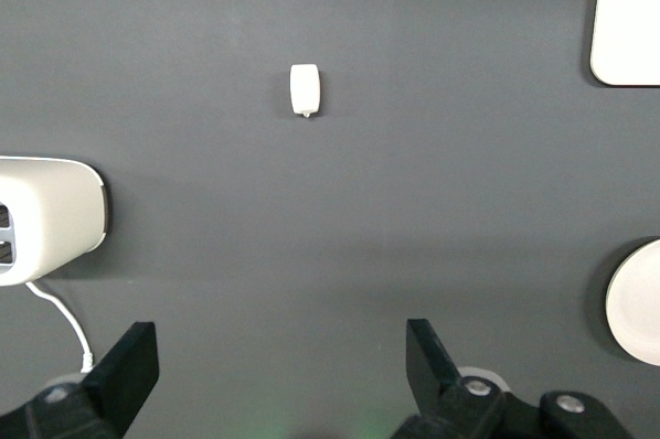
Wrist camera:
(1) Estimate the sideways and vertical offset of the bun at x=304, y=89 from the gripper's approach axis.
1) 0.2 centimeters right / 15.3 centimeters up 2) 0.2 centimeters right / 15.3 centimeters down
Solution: 1
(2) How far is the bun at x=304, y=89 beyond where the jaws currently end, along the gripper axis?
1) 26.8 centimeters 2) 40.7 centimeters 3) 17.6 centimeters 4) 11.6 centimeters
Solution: 2
